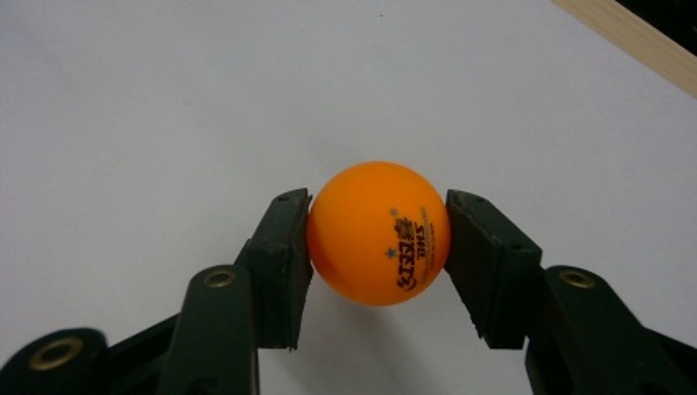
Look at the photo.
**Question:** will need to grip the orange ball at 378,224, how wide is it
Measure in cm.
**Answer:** A grasp on the orange ball at 378,224 requires a jaw opening of about 3.5 cm.

